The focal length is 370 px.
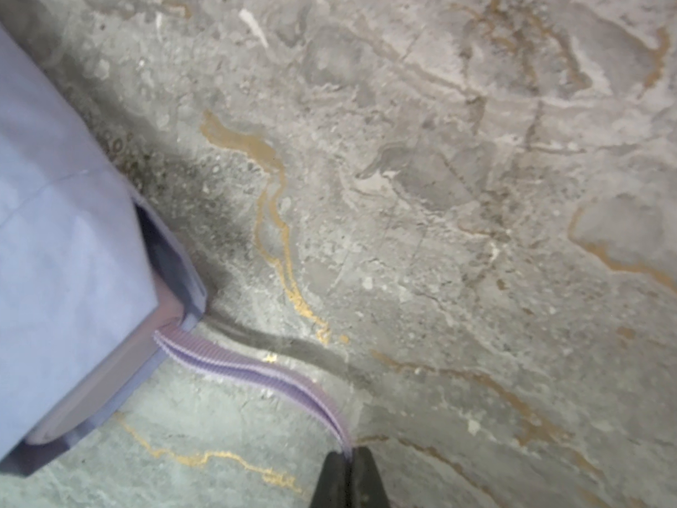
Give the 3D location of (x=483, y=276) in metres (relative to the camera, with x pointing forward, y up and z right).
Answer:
(0.103, -0.006, 0.041)

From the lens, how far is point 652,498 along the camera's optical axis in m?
0.094

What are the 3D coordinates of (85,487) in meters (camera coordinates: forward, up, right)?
(0.131, -0.076, -0.087)

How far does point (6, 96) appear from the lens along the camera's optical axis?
106 millimetres

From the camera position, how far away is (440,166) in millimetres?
105

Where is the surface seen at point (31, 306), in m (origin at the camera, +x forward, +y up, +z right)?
(0.099, -0.013, -0.079)

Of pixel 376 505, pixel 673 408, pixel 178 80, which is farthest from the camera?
pixel 178 80

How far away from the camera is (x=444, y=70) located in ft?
0.343

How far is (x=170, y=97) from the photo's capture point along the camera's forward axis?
0.122 metres

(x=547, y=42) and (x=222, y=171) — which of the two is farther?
(x=222, y=171)

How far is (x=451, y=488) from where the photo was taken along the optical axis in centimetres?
10.5

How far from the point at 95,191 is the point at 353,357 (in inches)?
3.24

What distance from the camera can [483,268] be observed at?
0.103m

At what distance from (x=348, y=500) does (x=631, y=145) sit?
4.25 inches

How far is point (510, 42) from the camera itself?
0.101 metres

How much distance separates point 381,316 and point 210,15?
102mm

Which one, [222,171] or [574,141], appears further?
[222,171]

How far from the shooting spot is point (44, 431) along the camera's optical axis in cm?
10.4

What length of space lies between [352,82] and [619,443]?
119mm

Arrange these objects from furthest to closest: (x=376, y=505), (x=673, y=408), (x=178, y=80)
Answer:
(x=178, y=80), (x=673, y=408), (x=376, y=505)

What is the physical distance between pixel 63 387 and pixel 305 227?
74 millimetres

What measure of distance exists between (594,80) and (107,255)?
13.4 cm
